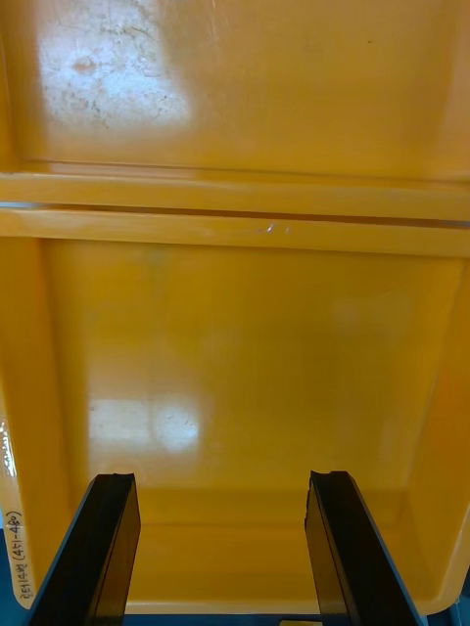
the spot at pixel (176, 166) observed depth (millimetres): 248
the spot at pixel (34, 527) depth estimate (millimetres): 287
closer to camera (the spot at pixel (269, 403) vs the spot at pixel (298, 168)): spot at pixel (298, 168)
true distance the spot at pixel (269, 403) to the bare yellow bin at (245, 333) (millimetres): 65
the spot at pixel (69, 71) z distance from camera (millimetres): 229
